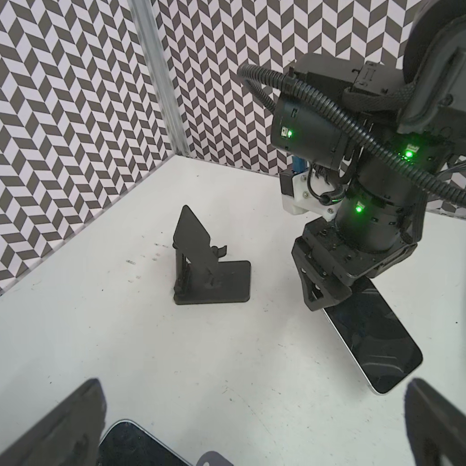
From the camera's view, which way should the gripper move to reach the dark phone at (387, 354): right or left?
Right

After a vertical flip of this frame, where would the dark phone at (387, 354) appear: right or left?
Right

